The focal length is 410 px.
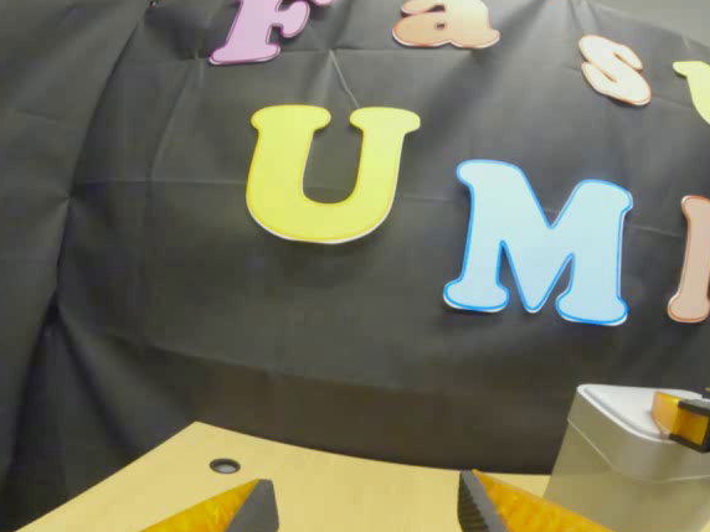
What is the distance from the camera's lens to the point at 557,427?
69.3cm

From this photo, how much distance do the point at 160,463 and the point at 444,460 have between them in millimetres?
571

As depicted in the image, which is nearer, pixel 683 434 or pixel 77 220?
pixel 683 434

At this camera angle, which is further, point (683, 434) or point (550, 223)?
point (550, 223)

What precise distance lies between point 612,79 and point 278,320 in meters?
1.044

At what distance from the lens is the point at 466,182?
755 millimetres

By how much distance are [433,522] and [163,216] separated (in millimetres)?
889

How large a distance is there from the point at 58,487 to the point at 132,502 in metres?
0.809

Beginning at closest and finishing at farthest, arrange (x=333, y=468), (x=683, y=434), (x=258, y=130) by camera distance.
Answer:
(x=683, y=434) → (x=333, y=468) → (x=258, y=130)

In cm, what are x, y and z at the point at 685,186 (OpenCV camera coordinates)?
(79.6, -25.1, 70.4)

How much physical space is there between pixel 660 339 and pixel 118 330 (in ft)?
4.144

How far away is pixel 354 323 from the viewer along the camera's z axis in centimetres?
76.2

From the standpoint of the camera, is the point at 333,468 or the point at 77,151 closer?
the point at 333,468

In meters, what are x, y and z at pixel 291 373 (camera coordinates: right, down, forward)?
(-0.131, 0.246, 0.769)

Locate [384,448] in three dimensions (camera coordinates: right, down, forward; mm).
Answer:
(60, 424, 737)

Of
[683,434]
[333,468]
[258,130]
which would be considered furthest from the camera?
[258,130]

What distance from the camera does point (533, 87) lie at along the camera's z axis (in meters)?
0.763

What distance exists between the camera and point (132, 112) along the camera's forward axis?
0.880m

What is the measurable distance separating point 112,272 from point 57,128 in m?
0.506

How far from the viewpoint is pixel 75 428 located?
82.9 centimetres

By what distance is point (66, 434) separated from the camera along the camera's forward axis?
2.734 ft

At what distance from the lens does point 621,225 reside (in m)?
0.713

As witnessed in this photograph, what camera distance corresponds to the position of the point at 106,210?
0.858m
